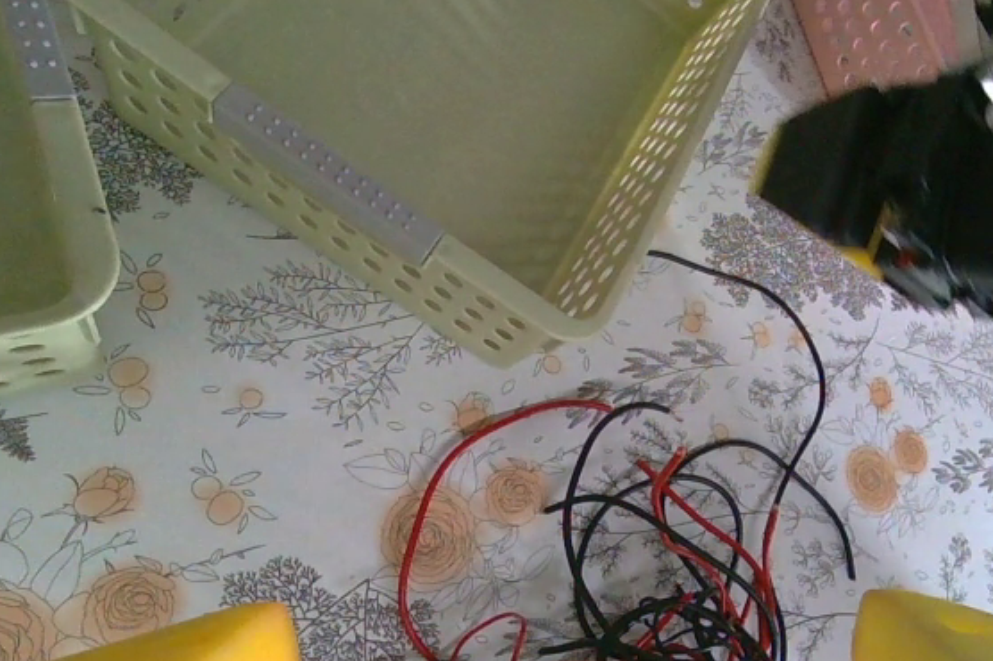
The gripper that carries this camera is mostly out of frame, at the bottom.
How far does the pale green basket at [38, 313] lie from the point of view of this shot? Tell me briefly. 17.7 cm, roughly.
how much do we shift the wrist sideways to center the fingers on the pale green basket at [38, 313]
Tell me briefly. Roughly 13.6 cm left.
